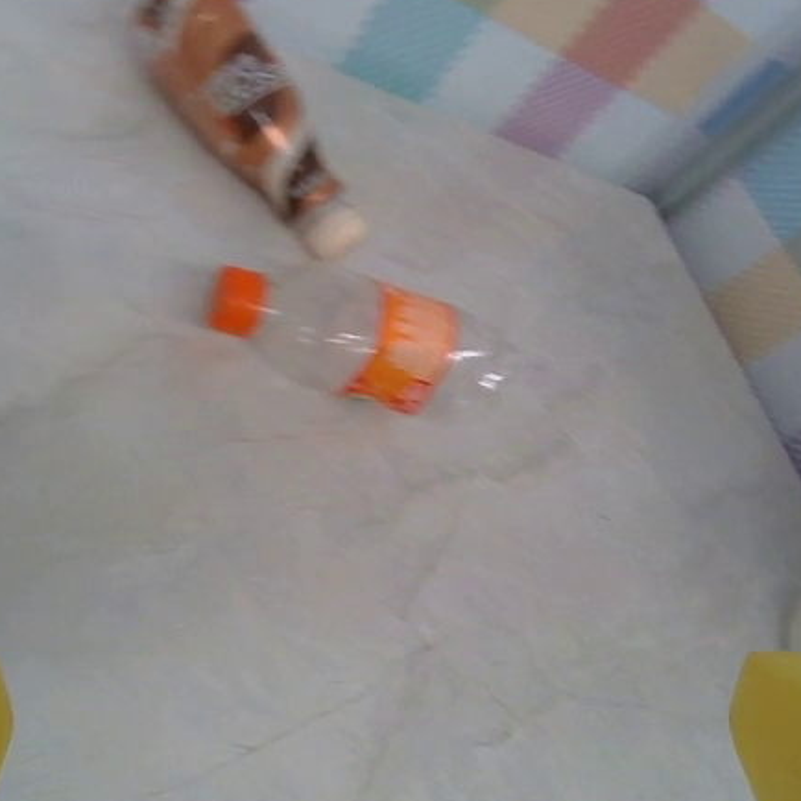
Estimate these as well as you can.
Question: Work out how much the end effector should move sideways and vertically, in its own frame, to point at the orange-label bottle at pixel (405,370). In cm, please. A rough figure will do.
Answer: Shift 2 cm right and 6 cm down.

